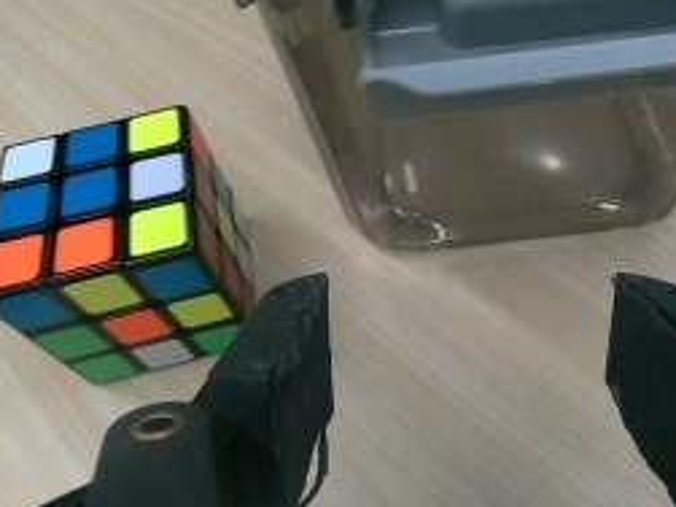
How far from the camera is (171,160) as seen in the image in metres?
0.172

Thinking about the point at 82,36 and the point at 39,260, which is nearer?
the point at 39,260

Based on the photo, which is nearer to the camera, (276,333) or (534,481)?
(276,333)

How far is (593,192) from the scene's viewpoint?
175mm

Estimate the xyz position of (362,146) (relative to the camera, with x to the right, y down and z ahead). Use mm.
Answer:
(7, -29, 161)

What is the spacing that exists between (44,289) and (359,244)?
0.331 feet

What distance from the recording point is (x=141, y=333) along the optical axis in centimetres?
18.1

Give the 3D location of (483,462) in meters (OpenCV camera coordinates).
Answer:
(0.042, 0.061, 0.163)

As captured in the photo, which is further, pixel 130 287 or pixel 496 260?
pixel 496 260

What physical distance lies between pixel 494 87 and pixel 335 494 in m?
0.123

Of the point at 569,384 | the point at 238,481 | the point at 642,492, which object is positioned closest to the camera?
the point at 238,481

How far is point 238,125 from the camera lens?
0.863 feet

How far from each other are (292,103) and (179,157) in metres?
0.103

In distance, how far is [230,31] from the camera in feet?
0.993

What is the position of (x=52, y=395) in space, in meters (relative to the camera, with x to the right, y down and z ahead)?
(-0.092, 0.047, 0.204)

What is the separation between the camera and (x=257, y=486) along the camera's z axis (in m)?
0.071

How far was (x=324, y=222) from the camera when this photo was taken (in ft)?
0.735

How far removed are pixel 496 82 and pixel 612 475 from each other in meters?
0.119

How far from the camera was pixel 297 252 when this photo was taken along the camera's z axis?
219mm

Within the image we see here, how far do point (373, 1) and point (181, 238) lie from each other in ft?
0.255

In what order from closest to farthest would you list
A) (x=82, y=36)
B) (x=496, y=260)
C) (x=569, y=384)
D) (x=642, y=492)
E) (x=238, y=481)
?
1. (x=238, y=481)
2. (x=642, y=492)
3. (x=569, y=384)
4. (x=496, y=260)
5. (x=82, y=36)

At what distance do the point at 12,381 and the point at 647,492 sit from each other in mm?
204

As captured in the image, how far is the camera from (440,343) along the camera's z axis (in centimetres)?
18.7
